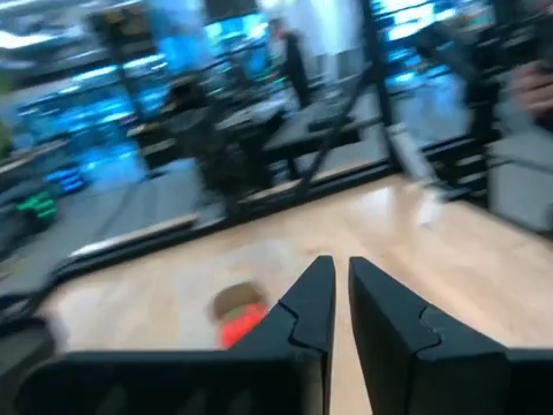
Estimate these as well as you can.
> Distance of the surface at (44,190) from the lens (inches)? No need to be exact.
Around 193 in.
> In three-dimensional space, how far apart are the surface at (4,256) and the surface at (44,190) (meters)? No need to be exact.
Around 1.12 m.
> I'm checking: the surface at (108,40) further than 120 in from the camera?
No.
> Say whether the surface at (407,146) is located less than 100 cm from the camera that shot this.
Yes.
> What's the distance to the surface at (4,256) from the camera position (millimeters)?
Around 4049 mm.
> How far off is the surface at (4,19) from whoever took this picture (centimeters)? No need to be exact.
Around 406 cm.
